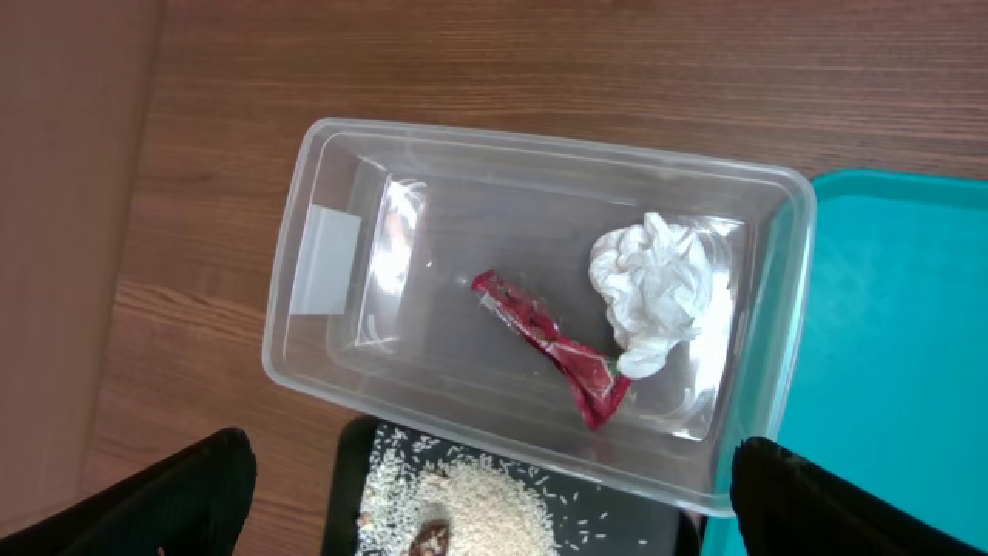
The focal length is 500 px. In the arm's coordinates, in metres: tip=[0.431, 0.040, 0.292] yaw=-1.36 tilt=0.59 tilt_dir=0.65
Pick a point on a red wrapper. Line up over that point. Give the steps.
Red wrapper: pixel (598, 385)
Where the gripper would land: (599, 354)
Offset right in the picture ~ -0.001 m
Offset up in the picture ~ -0.021 m
Picture right, in the arm's axes = (cos(yaw), sin(yaw)) = (cos(-1.36), sin(-1.36)) = (0.209, -0.978)
Picture up, in the arm's axes = (-sin(yaw), cos(yaw)) = (0.978, 0.209)
Move = offset right * picture right + offset up * picture up = -0.001 * (0.209, -0.978) + (-0.021) * (0.978, 0.209) = (-0.021, -0.003) m
Target = tip + move = (0.431, 0.040) + (-0.021, -0.003) = (0.410, 0.037) m
Length of the move = sqrt((-0.021)**2 + (-0.003)**2) = 0.021 m
Lined up already (within 0.02 m)? 0.021 >= 0.02, so no
